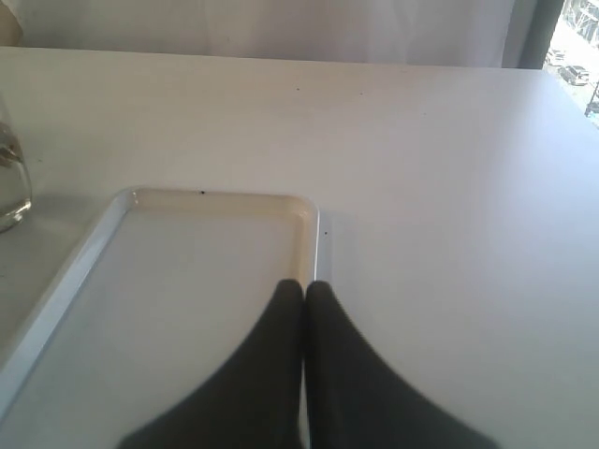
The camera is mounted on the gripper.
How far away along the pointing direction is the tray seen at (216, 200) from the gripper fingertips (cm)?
28.7 centimetres

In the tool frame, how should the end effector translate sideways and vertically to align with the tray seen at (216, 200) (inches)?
left: 2.8 inches and down: 2.6 inches

